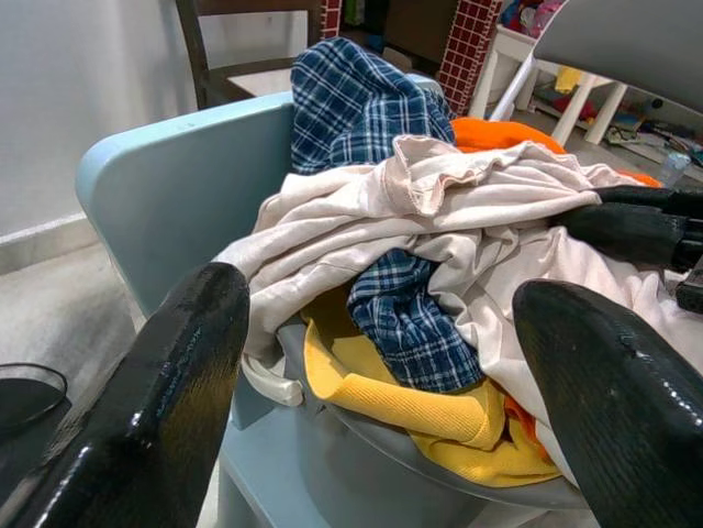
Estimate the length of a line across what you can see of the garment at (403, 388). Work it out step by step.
Physical span ≈ 14.5 cm
Edge pixels: (307, 327), (545, 479)
Apparent span = √((545 - 307)² + (479 - 327)²) = 282 px
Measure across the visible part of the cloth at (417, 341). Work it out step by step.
Physical span ≈ 7.7 cm
Edge pixels: (378, 260), (441, 392)
Apparent span = √((441 - 378)² + (392 - 260)²) = 146 px
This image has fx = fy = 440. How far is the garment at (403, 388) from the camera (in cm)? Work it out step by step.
Distance from the camera = focal length × physical span / apparent span = 440 × 14.5 / 282 = 22.6 cm
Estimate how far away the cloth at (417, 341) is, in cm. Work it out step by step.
Distance from the camera = focal length × physical span / apparent span = 440 × 7.7 / 146 = 23.2 cm
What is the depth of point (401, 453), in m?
0.229
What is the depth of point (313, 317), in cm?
27.2
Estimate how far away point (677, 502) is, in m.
0.058
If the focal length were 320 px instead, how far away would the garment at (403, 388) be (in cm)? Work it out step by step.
Distance from the camera = focal length × physical span / apparent span = 320 × 14.5 / 282 = 16.5 cm
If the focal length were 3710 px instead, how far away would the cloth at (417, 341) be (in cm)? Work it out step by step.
Distance from the camera = focal length × physical span / apparent span = 3710 × 7.7 / 146 = 195.7 cm
